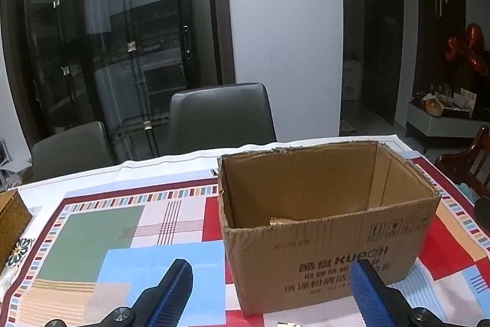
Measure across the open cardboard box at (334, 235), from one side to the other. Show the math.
Actual size: about 20.6 cm
Edge pixels: (319, 144), (345, 297)
Size in the image = sqrt((345 - 319)^2 + (297 - 144)^2) = 155 px
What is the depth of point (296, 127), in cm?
148.7
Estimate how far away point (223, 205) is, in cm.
24.1
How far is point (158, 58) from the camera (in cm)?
122.6
